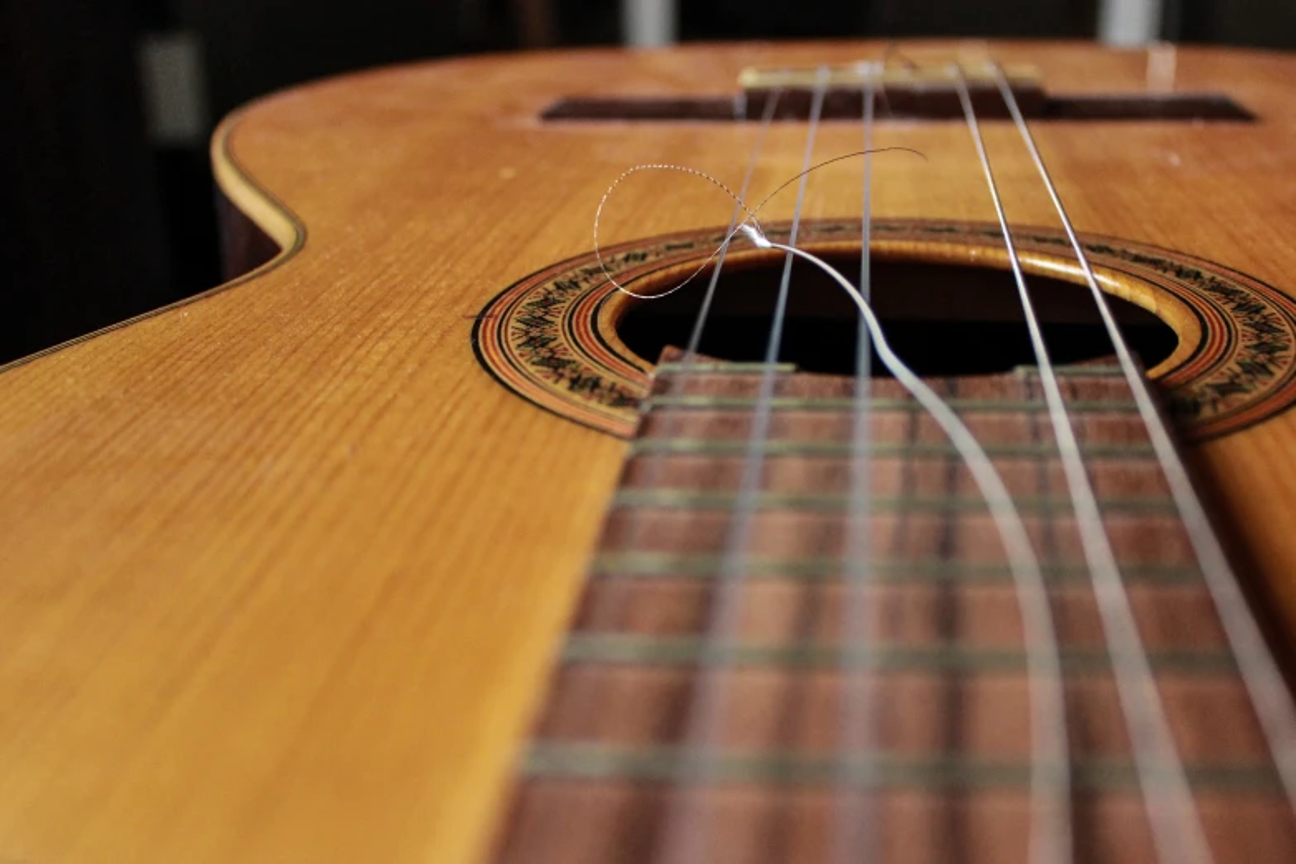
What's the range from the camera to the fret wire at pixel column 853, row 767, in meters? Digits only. 0.152
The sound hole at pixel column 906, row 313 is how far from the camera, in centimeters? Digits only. 28.7
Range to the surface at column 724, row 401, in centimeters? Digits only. 21.3
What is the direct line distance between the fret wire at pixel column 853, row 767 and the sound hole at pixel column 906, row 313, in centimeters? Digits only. 14.4
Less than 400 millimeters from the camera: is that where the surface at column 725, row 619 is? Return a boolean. true
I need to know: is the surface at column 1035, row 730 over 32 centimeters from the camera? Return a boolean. false
